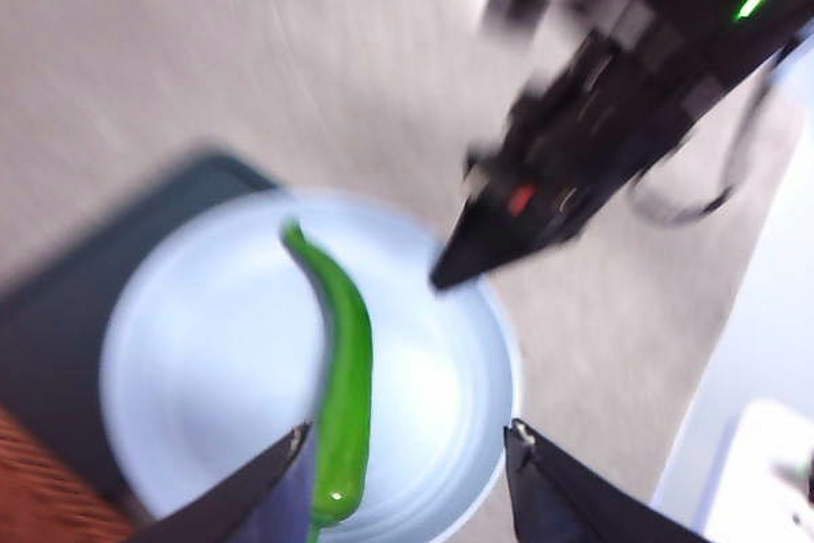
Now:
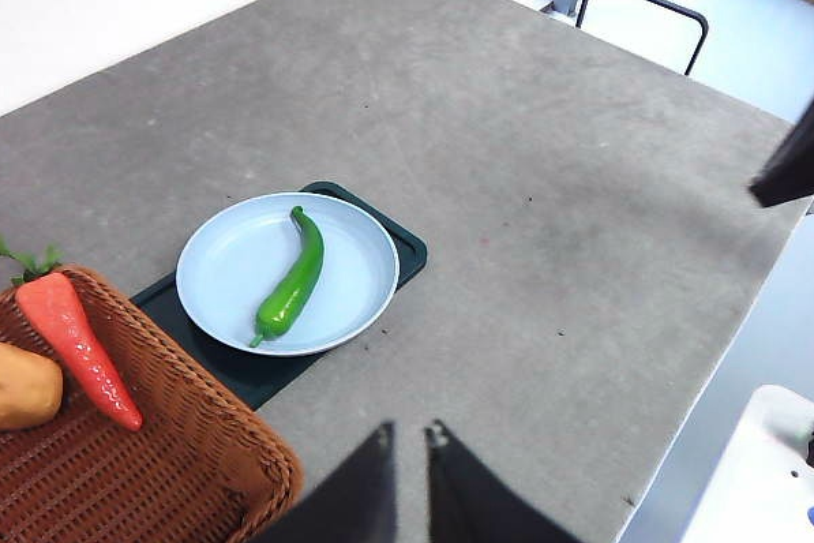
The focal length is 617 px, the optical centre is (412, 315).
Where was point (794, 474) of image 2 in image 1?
[796, 517]
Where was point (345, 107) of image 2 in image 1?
[239, 37]
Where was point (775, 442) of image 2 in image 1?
[773, 478]
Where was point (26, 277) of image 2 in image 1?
out of view
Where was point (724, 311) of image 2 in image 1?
[708, 310]
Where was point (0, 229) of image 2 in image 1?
out of view
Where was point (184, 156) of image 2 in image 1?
[14, 104]
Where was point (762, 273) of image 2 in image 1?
[747, 260]
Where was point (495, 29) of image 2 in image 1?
out of view
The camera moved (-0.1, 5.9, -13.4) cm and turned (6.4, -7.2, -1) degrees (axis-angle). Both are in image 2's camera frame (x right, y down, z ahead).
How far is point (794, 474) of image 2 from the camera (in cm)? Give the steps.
In image 1: (796, 517)
Lens distortion: small
Without the rotation = (796, 517) rotated by (-6.4, 7.2, 1) degrees = (931, 629)
Shift in y = 629 - 474 = 155 px
Pixels from centre = 629 - 315 = 314 px
Depth = (focal length × move down - pixels from centre × move ahead) / shift = (617 × 5.9 - 314 × (-13.4)) / 155 = (3640.3 - (-4207.6)) / 155 = 7847.9 / 155 = 50.6 cm
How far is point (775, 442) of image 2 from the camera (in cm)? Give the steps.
In image 1: (773, 478)
Lens distortion: small
Without the rotation = (773, 478) rotated by (-6.4, 7.2, 1) degrees = (900, 581)
Shift in y = 581 - 442 = 139 px
Pixels from centre = 581 - 315 = 266 px
Depth = (focal length × move down - pixels from centre × move ahead) / shift = (617 × 5.9 - 266 × (-13.4)) / 139 = (3640.3 - (-3564.4)) / 139 = 7204.7 / 139 = 51.8 cm
